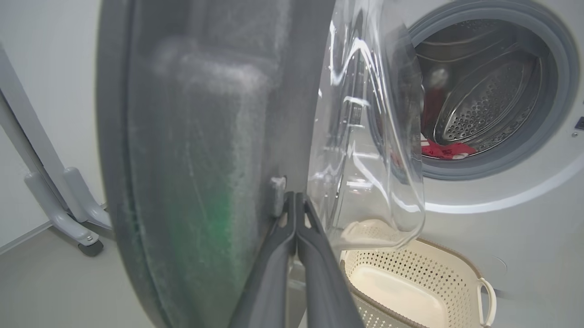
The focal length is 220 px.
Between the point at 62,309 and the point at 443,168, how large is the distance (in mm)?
869

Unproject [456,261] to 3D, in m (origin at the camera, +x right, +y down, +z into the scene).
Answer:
(0.355, 0.216, 0.473)

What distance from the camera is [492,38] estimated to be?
0.351m

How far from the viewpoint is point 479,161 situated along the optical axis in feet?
1.390

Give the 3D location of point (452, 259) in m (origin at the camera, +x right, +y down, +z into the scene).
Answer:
(0.350, 0.213, 0.478)

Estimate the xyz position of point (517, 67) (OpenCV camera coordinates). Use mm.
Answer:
(399, -170, 374)

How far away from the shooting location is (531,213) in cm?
39.9

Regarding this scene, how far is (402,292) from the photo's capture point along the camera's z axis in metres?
0.513

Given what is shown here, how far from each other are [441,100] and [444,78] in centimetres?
4.6

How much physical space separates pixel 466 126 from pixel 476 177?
0.106 m

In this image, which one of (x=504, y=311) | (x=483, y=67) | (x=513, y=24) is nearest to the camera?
(x=513, y=24)

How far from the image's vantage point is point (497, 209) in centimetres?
42.2

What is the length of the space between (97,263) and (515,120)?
100.9 cm

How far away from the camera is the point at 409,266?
54.0 centimetres

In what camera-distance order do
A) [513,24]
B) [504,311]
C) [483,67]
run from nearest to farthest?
1. [513,24]
2. [483,67]
3. [504,311]

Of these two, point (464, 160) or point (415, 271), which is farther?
point (415, 271)

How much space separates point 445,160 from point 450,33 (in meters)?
0.239

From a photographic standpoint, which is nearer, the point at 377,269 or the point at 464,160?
the point at 464,160

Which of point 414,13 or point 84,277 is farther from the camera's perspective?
point 84,277

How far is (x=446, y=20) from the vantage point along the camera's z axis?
1.125ft

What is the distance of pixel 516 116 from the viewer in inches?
15.87

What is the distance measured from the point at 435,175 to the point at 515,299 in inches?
14.84

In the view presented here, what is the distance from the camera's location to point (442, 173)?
45.2cm
